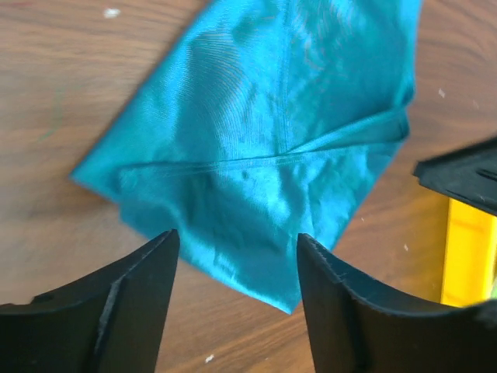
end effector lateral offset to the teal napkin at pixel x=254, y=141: Right 1.0 centimeters
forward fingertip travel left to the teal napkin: 10.8 centimeters
